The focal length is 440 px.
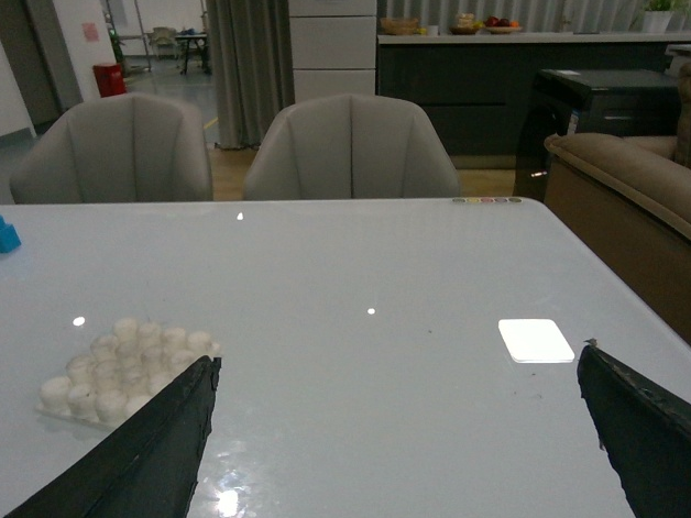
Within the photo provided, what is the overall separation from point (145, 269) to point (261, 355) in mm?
288

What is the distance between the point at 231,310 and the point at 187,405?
1.657 ft

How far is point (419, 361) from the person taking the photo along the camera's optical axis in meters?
0.48

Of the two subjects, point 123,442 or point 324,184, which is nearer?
point 123,442

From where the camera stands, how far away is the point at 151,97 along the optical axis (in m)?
0.97

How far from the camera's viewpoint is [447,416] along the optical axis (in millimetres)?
418

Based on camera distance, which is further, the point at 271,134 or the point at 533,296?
the point at 271,134

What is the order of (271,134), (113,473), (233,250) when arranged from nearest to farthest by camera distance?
1. (113,473)
2. (233,250)
3. (271,134)

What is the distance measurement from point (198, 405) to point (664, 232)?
1.29 meters

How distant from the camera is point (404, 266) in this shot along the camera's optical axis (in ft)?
2.17

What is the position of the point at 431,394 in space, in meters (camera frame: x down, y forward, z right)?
(0.137, 0.442, 0.087)

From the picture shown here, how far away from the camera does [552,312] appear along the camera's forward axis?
558mm

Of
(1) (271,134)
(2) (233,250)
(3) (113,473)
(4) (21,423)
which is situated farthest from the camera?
(1) (271,134)

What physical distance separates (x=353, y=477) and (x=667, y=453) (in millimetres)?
329

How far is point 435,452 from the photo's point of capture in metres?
0.38

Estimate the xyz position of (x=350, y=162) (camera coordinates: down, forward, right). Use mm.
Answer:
(-213, 966, 11)

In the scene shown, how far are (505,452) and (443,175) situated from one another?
648mm

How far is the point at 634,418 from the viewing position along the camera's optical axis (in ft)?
0.27

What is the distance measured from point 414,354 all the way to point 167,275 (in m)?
0.39

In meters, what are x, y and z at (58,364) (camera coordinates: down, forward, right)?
(0.119, 0.485, -0.322)

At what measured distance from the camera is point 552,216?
0.80 m

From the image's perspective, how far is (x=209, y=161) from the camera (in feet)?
3.17

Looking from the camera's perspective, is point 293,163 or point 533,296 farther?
point 293,163
